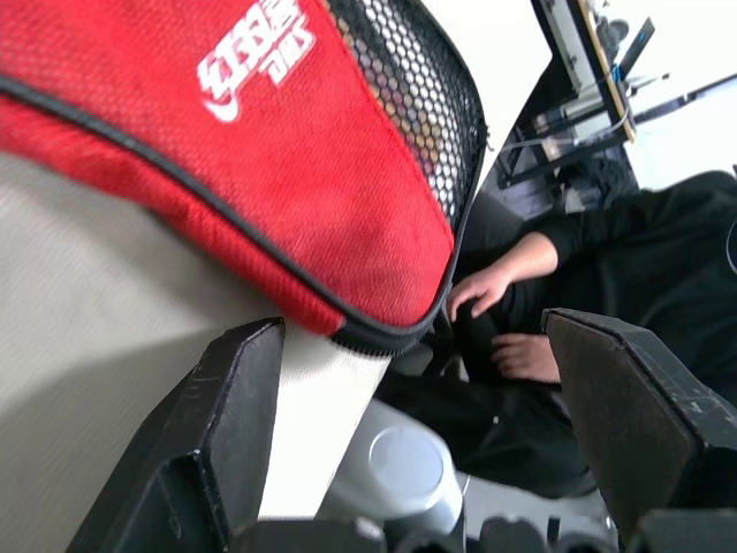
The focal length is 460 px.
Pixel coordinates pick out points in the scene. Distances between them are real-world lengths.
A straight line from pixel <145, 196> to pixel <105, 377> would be 3 cm long.
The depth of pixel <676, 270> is 82 cm.
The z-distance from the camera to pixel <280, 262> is 9 cm.
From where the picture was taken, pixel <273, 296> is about 10 cm away.
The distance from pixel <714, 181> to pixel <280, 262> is 109 cm.
